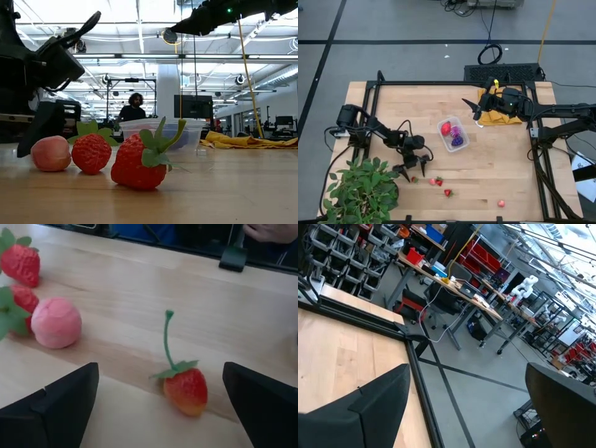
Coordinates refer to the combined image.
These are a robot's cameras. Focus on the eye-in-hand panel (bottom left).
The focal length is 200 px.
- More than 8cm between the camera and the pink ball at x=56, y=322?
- yes
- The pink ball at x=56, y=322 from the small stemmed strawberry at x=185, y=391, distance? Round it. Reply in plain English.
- The actual distance between the pink ball at x=56, y=322 and the small stemmed strawberry at x=185, y=391 is close to 9cm.
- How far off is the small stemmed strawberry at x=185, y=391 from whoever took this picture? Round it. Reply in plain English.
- From the lens, the small stemmed strawberry at x=185, y=391 is about 10cm away.
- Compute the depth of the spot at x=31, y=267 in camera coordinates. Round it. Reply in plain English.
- The spot at x=31, y=267 sits 18cm from the camera.
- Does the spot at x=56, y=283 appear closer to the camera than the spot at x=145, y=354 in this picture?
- no
